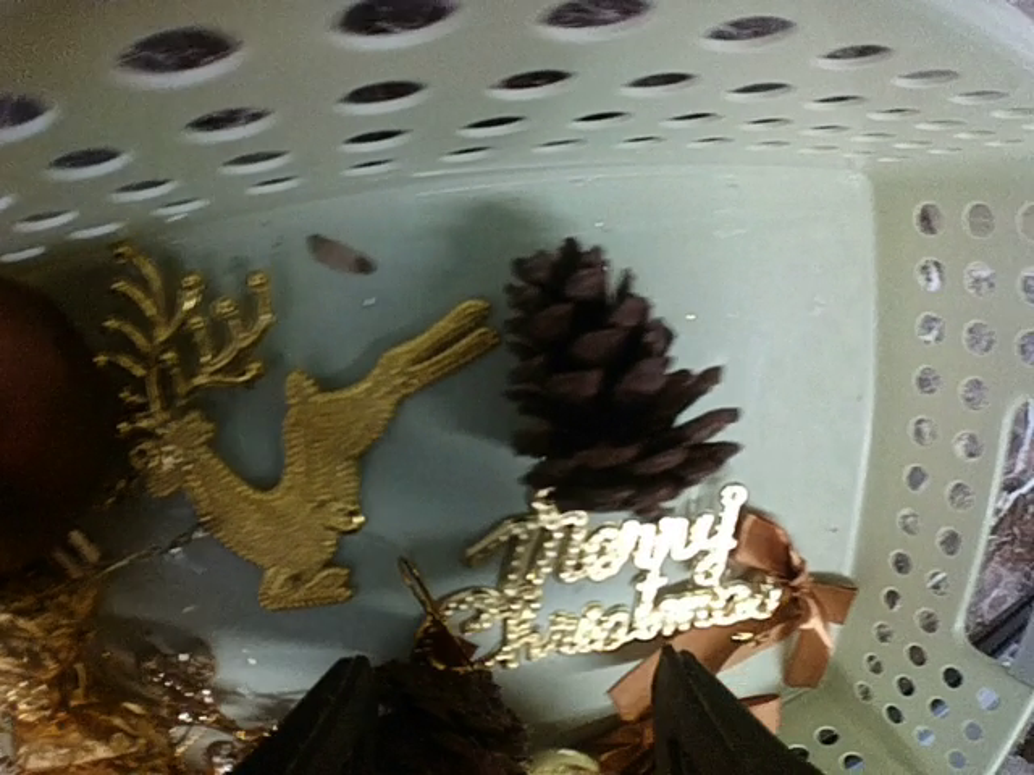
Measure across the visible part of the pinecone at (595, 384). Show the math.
Physical size ~ 3.1 cm
Edge pixels: (524, 452), (663, 321)
Apparent size = sqrt((663 - 524)**2 + (452 - 321)**2) = 191 px
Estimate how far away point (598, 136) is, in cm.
7.8
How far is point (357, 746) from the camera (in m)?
0.070
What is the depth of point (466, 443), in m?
0.111
